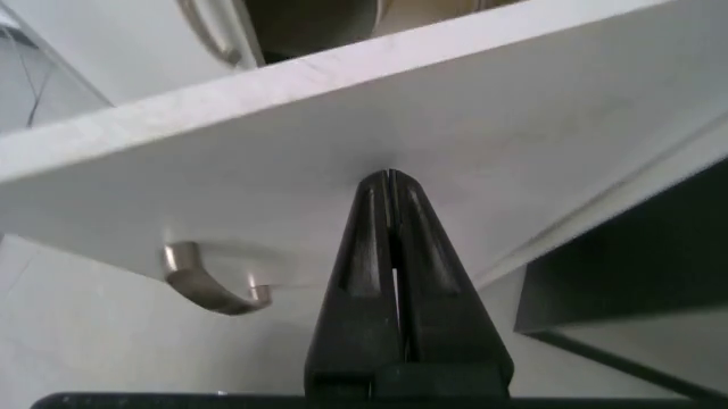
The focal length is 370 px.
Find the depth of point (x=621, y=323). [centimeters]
Maybe 48.5 cm.
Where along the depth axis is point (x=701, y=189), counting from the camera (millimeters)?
Maybe 412 mm.
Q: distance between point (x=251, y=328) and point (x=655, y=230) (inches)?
Looks like 31.5 in.
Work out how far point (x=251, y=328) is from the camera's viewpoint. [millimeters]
The camera is 879 mm from point (x=251, y=328).
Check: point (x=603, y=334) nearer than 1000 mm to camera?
yes
